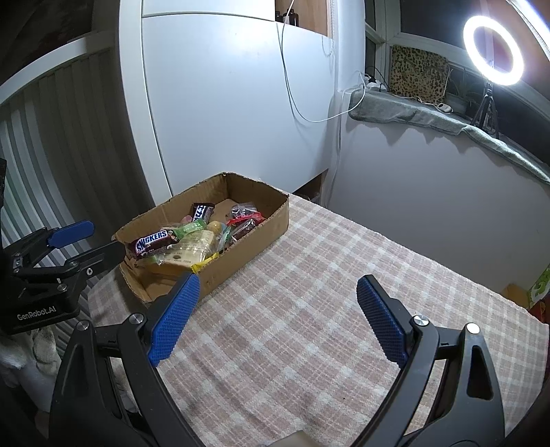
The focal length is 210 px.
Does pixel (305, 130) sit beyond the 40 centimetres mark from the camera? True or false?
true
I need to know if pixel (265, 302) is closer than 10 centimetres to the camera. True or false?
false
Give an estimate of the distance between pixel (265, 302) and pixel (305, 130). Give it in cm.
52.1 centimetres or so.
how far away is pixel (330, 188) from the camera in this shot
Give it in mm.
Pixel (330, 188) sits about 873 millimetres away.
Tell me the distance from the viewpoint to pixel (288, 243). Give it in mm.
I'd estimate 333 millimetres.
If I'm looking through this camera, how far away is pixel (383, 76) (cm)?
Around 94.9 centimetres.
